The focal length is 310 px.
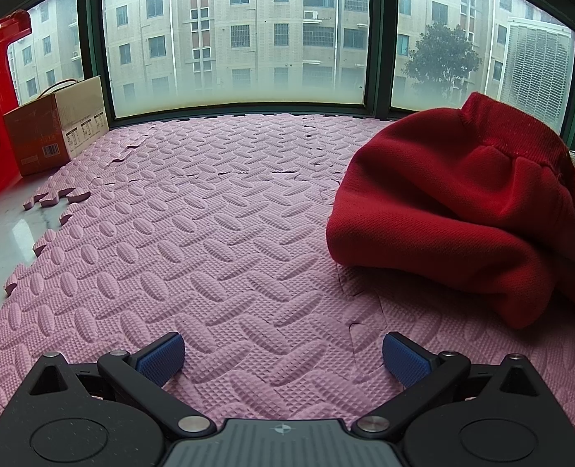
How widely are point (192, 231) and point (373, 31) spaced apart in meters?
0.536

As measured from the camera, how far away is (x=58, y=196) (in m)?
0.325

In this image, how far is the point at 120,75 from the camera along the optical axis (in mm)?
547

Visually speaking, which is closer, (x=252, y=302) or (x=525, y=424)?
(x=525, y=424)

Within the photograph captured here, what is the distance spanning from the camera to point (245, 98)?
60.5 cm

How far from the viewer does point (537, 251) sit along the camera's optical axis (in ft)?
0.474

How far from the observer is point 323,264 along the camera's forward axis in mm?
207

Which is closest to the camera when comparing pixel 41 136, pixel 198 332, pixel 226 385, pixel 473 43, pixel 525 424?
pixel 525 424

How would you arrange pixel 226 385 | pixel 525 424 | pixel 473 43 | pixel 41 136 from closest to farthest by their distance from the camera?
pixel 525 424 < pixel 226 385 < pixel 41 136 < pixel 473 43

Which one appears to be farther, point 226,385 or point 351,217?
point 351,217

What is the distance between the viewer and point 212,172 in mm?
339

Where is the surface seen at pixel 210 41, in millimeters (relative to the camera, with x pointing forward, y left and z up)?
(528, 155, 398)

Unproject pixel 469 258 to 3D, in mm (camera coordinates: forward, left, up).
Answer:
(156, -106, -13)

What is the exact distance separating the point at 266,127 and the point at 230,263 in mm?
330

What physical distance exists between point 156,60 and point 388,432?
710mm

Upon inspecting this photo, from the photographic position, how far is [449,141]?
205mm

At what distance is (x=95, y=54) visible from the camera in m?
0.485

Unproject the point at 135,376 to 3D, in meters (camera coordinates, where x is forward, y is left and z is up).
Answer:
(0.074, 0.044, -0.041)

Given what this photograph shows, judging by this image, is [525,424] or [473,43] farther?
[473,43]

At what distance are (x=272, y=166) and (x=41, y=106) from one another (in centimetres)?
43.1

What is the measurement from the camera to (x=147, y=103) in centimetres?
59.5

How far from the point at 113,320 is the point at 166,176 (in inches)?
8.51

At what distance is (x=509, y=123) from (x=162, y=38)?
0.637 meters
